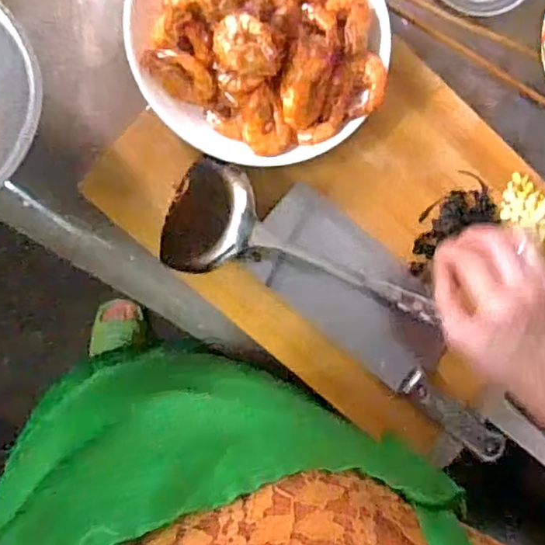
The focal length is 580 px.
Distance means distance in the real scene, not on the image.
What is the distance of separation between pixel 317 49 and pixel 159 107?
0.130 m

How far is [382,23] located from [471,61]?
10.9 centimetres

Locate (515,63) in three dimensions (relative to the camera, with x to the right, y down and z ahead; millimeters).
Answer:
(244, -211, 559)

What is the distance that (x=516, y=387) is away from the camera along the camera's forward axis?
1.255 ft

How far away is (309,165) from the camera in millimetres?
505

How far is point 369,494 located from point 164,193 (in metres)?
0.334

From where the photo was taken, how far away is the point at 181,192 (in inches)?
19.74

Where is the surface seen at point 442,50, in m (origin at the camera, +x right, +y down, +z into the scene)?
(0.159, -0.208, 0.528)

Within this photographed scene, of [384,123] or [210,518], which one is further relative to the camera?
[384,123]

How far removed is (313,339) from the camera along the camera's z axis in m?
0.509

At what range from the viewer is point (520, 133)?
53.3 centimetres

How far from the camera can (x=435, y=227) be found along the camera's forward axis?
1.646 feet

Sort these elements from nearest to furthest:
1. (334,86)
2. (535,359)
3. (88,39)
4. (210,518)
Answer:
(210,518)
(535,359)
(334,86)
(88,39)

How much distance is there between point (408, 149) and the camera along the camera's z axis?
0.508 meters

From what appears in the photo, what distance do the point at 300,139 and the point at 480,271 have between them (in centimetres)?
18.5

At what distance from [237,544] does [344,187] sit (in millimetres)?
343

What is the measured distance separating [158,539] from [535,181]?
0.433 m

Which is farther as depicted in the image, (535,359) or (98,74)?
(98,74)

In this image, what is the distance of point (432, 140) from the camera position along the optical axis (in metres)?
0.506

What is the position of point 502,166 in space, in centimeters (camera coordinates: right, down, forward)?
(21.0, -9.7, 50.6)

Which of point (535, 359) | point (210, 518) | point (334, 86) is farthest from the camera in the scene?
point (334, 86)

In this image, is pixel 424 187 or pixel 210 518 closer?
pixel 210 518

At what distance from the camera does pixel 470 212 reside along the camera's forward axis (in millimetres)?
498
